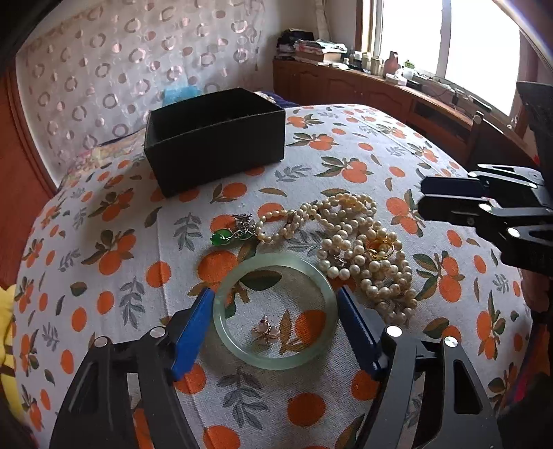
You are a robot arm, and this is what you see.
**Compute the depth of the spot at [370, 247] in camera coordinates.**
roughly 0.138 m

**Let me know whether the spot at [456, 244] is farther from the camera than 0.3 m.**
no

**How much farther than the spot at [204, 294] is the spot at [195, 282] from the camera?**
roughly 0.024 m

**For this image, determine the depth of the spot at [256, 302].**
roughly 0.123 m

